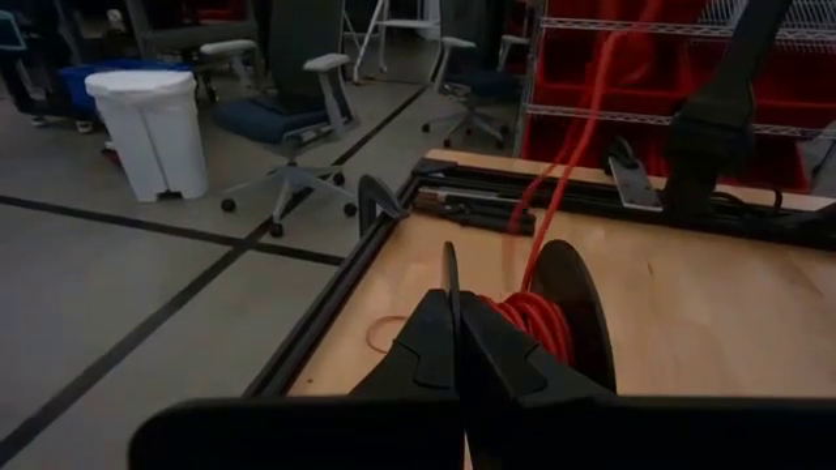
The white bin: how long? 0.66 m
Give the depth of the table stand office chairs relative to the camera. 1.90 m
